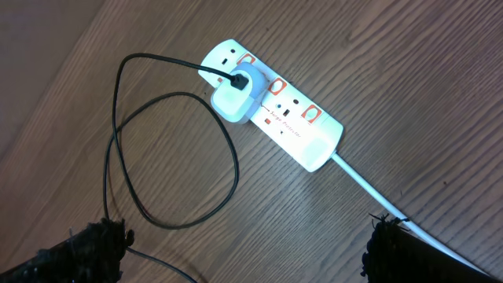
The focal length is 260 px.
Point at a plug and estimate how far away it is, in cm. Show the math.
Location: (238, 94)
Opposite edges: (221, 116), (260, 71)
Size in pixels = sqrt((260 - 221)^2 + (116 - 71)^2) = 60 px
True size ≈ 6.7 cm
Depth = focal length * true size / size in pixels = 260 * 6.7 / 60 = 29.0 cm
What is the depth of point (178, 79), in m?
0.388
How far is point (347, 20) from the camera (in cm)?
31.2
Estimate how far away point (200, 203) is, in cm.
36.4
